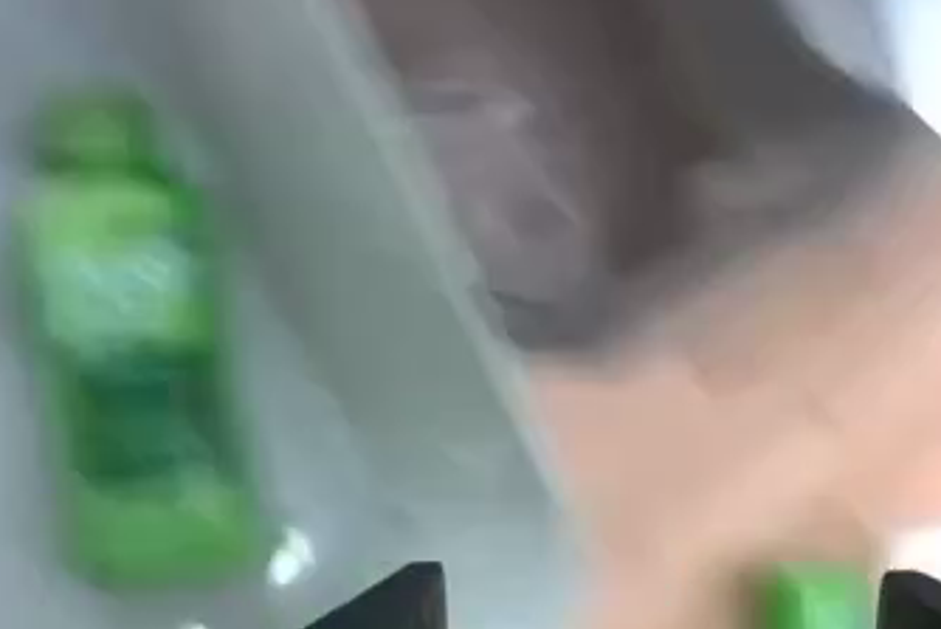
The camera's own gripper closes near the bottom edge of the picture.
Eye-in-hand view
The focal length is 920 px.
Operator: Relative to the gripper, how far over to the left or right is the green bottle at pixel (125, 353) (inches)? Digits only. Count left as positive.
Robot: +4.1
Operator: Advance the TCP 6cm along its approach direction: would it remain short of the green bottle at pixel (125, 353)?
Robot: Yes.
